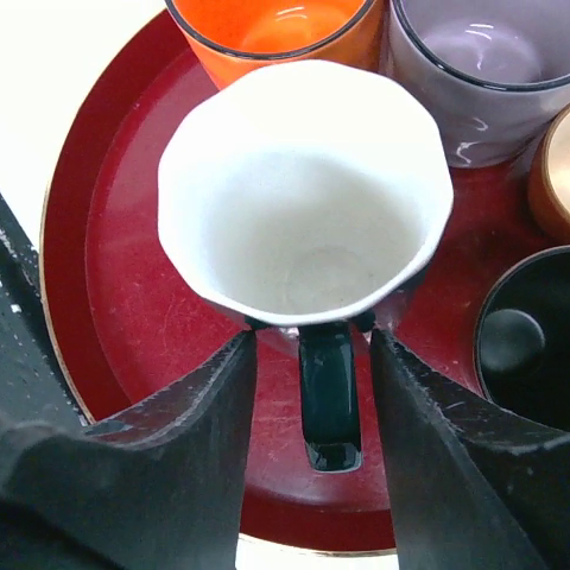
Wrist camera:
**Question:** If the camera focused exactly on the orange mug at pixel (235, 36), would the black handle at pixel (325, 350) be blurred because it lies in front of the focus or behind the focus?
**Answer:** in front of the focus

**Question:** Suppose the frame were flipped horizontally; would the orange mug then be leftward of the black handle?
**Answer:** no

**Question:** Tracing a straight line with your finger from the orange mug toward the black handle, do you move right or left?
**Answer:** right

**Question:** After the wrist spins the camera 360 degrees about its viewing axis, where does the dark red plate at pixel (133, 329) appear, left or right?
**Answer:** left

